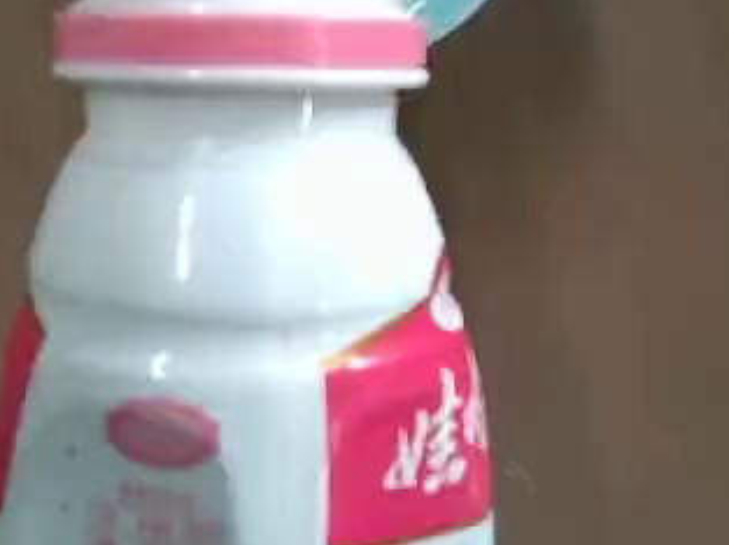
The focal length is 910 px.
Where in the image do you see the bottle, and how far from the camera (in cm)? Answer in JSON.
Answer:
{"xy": [234, 362], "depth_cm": 8.2}

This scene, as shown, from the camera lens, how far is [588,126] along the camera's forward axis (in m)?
0.223

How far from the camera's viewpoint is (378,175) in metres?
0.090

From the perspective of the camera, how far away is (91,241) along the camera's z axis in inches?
3.38

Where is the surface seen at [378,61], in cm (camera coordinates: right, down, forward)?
(0.1, -2.1, 8.7)

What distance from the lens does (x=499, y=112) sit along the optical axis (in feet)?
0.731

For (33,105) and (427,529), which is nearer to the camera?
(427,529)

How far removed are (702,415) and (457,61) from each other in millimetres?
109

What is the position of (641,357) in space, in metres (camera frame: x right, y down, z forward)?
(0.070, 0.021, 0.233)

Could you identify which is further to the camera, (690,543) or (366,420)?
(690,543)

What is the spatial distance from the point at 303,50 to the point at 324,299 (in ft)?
0.076

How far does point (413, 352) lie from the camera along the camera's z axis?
3.51 inches

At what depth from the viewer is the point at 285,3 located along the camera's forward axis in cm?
8.3

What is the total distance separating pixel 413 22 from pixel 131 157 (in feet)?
0.103

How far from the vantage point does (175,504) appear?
83mm

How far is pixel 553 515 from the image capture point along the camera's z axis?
0.796 feet

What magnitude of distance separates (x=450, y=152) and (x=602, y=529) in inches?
4.21

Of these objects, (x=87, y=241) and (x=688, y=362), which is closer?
(x=87, y=241)
